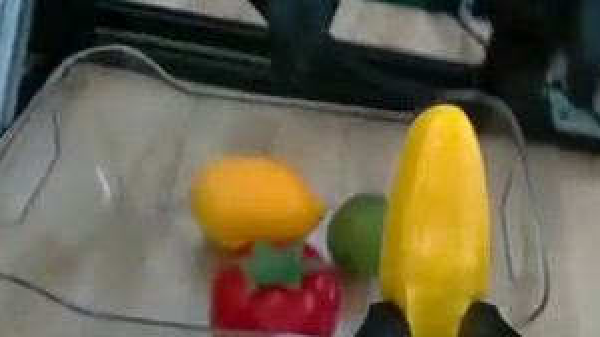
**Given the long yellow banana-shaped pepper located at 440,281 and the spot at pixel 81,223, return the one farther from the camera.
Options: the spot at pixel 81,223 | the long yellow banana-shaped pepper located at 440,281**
the spot at pixel 81,223

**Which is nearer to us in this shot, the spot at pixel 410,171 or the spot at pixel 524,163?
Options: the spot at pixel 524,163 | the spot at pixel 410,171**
the spot at pixel 410,171

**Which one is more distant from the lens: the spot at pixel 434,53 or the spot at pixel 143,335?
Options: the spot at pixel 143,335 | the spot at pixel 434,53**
the spot at pixel 434,53

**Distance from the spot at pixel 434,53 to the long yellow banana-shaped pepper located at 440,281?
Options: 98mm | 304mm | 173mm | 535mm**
535mm

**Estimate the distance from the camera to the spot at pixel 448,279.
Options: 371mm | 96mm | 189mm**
96mm

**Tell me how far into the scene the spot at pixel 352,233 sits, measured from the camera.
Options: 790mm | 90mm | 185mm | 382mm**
382mm

